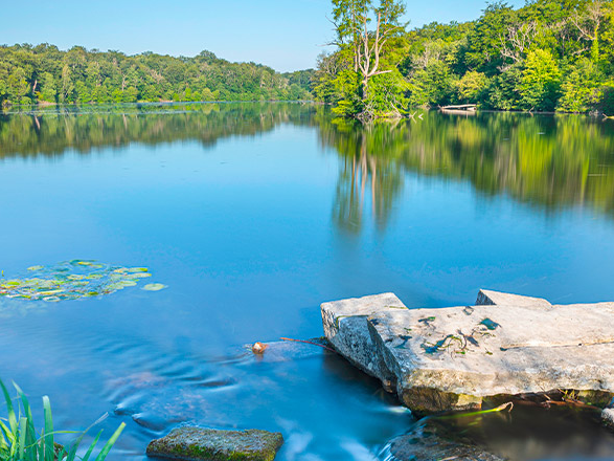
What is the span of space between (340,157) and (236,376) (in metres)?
15.7

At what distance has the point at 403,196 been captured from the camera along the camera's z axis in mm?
12286

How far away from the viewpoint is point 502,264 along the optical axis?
24.9 feet

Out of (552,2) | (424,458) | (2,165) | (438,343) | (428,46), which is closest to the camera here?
(424,458)

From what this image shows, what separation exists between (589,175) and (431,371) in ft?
41.9

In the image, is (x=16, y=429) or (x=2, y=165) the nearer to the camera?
(x=16, y=429)

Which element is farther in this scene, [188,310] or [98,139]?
[98,139]

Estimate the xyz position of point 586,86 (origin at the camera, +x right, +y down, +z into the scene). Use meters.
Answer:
(22.73, -11.72, 48.26)

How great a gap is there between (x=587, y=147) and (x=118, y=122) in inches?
1185

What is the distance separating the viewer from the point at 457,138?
25627 millimetres

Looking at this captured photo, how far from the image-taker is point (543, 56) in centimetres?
5198

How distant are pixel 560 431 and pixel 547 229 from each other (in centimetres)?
592

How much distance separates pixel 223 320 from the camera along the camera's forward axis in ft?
18.9

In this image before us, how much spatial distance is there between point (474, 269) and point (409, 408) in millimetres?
3705

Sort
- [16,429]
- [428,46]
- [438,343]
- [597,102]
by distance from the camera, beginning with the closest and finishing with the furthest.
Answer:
1. [16,429]
2. [438,343]
3. [597,102]
4. [428,46]

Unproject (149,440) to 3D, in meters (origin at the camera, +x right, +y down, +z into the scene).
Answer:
(-1.02, 1.35, 3.72)

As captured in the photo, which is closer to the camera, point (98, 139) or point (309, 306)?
point (309, 306)

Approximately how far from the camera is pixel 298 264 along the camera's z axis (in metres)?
7.62

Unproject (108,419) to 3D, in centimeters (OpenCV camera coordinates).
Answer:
(-137, 130, 397)

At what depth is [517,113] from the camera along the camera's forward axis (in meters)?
51.2

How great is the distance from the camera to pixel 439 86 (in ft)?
219

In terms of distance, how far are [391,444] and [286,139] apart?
24301 mm

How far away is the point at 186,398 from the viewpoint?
425cm
